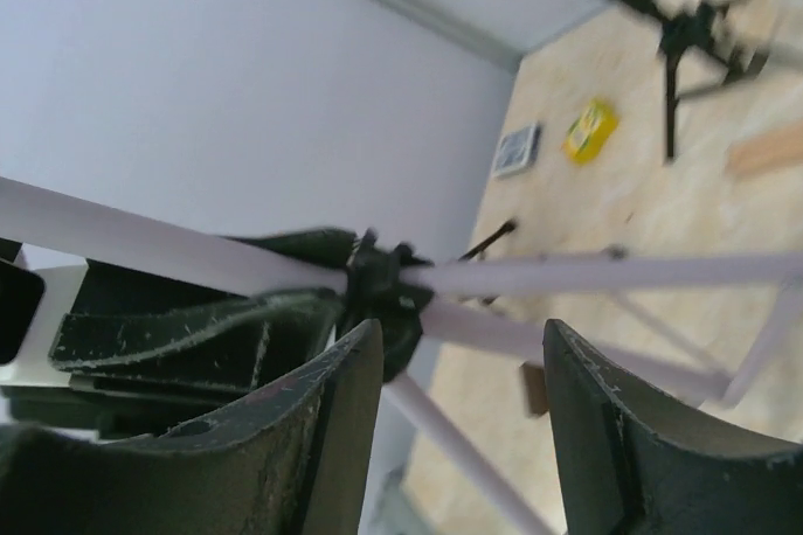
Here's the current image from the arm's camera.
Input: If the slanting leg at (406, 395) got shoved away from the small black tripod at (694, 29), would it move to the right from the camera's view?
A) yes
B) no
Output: B
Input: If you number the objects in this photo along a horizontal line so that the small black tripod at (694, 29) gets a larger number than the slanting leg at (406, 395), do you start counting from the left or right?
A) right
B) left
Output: B
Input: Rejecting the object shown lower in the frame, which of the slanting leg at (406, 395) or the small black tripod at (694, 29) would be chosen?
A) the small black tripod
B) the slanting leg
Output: A
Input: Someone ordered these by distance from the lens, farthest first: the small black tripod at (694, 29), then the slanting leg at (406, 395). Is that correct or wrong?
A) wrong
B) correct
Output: B
